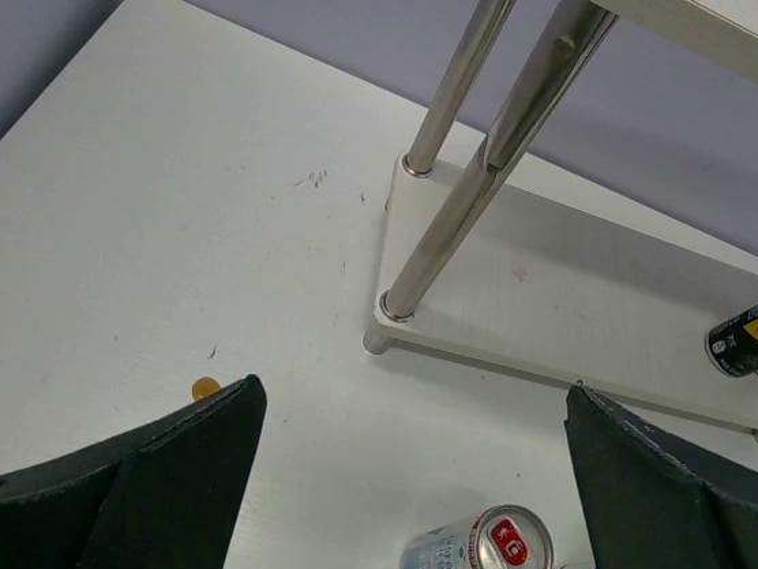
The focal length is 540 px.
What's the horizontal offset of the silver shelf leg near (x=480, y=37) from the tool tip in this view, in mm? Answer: The TCP must translate sideways to align with the silver shelf leg near (x=480, y=37), by 35 mm right.
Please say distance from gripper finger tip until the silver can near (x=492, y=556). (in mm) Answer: Measured at the fingertips, my distance to the silver can near (x=492, y=556) is 188 mm.
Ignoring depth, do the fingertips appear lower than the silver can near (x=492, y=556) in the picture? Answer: No.
